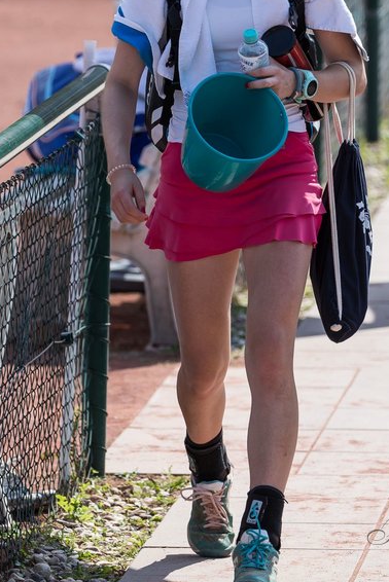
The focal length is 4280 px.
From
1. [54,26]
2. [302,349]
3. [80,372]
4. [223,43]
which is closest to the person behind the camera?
[223,43]

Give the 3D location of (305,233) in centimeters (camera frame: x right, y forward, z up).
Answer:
(25, 954, 13)

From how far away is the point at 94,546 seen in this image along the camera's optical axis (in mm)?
10604

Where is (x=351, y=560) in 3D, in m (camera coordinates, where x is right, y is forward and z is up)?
(0.37, 10.05, -0.63)

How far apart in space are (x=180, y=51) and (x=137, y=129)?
14.9ft

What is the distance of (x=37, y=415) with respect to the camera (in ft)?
34.9

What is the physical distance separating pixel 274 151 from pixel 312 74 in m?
0.25

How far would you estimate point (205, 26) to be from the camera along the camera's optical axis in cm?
946

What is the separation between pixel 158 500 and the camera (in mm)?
11273

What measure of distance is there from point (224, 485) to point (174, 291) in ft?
2.01

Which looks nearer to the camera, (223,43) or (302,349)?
(223,43)

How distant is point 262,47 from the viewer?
9.21 m

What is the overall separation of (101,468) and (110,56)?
3.05m

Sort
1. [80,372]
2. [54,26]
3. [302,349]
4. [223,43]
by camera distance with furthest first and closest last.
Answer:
[54,26] > [302,349] > [80,372] > [223,43]

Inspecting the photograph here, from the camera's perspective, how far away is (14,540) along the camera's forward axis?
33.8 ft

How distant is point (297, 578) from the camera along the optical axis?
32.3 feet

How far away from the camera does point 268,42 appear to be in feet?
30.7

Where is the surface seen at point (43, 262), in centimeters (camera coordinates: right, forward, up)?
(-37, 1054, 7)

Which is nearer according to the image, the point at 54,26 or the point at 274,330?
the point at 274,330

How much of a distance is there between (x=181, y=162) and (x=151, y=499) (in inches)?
77.6

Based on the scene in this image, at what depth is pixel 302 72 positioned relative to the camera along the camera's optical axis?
9.35 m

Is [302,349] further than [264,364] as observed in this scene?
Yes

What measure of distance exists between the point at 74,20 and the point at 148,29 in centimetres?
2045
